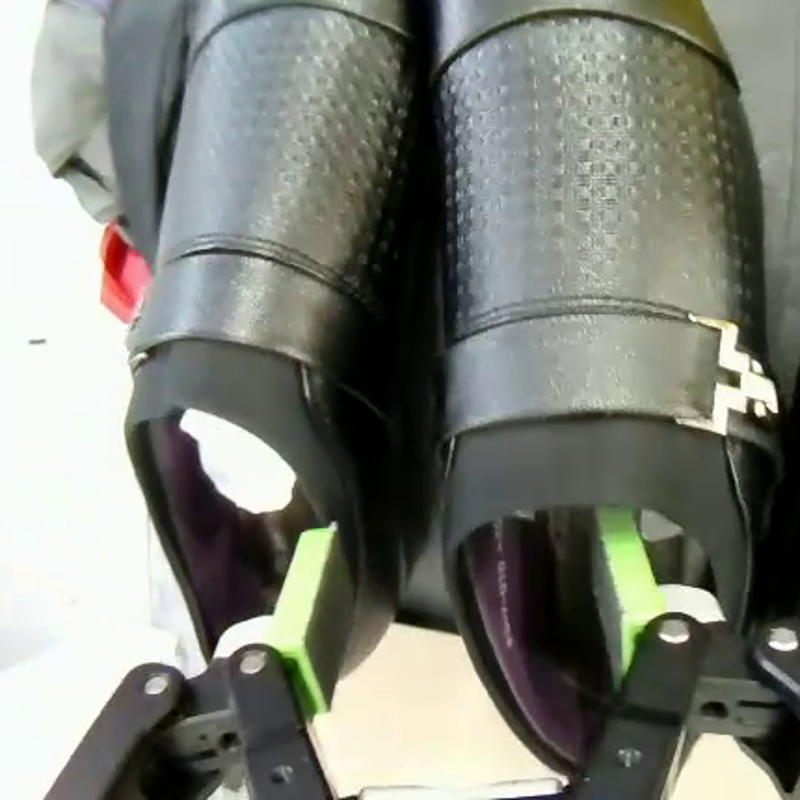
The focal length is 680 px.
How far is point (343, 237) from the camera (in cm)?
16.1
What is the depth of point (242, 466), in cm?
19.2
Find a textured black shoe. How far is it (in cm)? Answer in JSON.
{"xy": [609, 386], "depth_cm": 12.9}
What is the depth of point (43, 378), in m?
1.61
